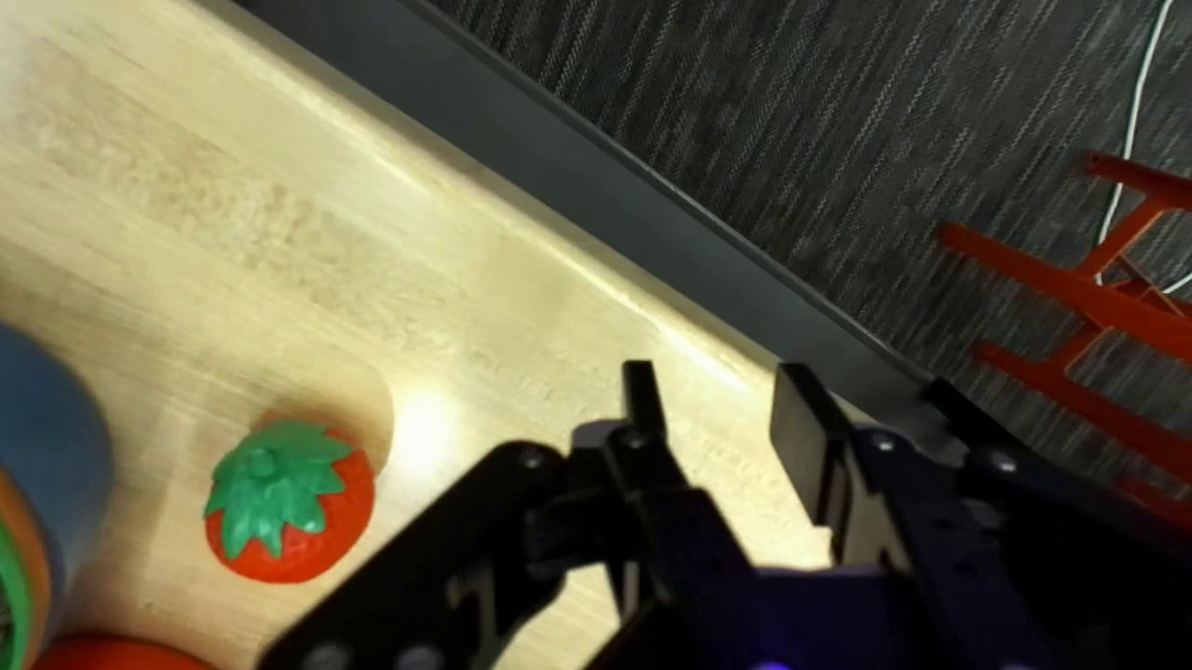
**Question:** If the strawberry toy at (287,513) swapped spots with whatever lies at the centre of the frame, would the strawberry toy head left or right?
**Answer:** right

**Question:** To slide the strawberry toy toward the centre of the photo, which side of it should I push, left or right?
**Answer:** left

